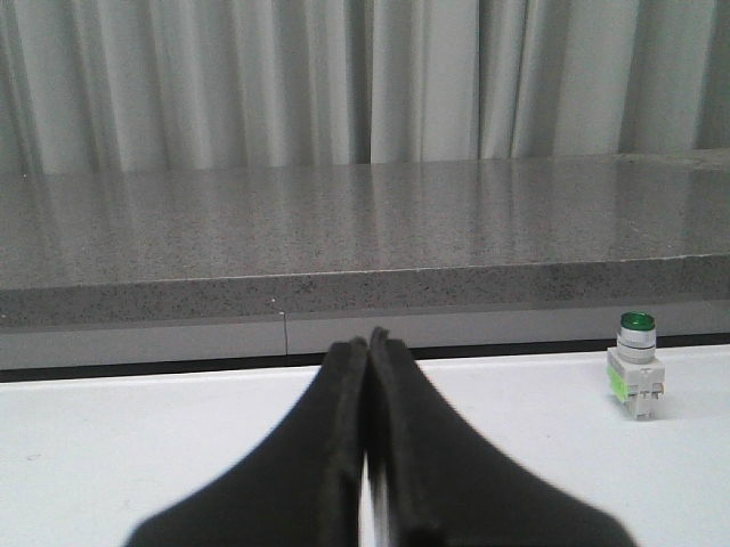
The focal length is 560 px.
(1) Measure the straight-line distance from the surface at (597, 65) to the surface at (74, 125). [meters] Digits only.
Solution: 1.04
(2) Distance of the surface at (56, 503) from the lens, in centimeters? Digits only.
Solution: 38
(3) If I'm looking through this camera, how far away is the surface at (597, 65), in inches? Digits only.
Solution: 44
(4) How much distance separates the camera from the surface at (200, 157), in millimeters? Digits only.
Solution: 1118
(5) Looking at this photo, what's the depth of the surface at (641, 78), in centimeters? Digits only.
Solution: 114
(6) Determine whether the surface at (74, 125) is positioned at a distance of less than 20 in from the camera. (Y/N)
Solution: N
